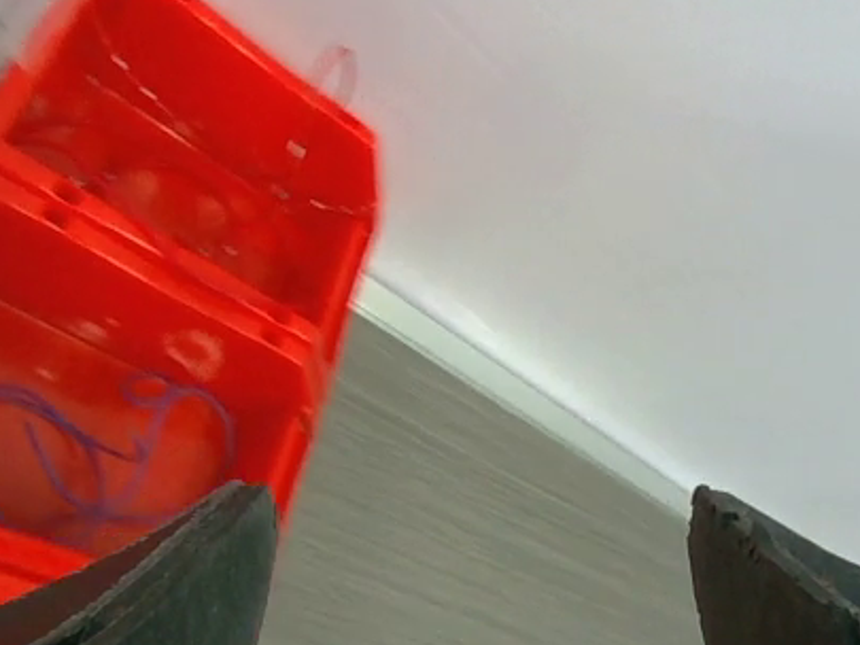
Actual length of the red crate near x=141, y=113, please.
0.175 m, roughly.
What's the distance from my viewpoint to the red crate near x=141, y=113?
Its depth is about 0.398 m.
